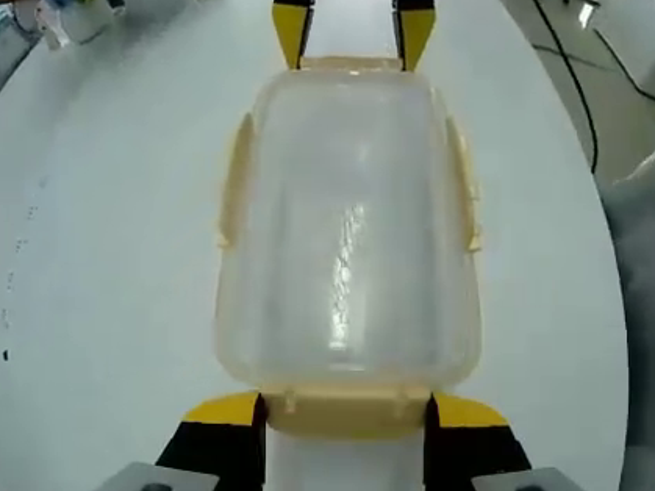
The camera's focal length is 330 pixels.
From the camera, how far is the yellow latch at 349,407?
11 centimeters

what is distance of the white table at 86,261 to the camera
24 centimeters

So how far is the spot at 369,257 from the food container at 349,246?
1 centimeter

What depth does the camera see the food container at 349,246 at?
14 centimeters

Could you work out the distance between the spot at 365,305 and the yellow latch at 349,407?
4 centimeters

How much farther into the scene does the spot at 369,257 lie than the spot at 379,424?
3 centimeters

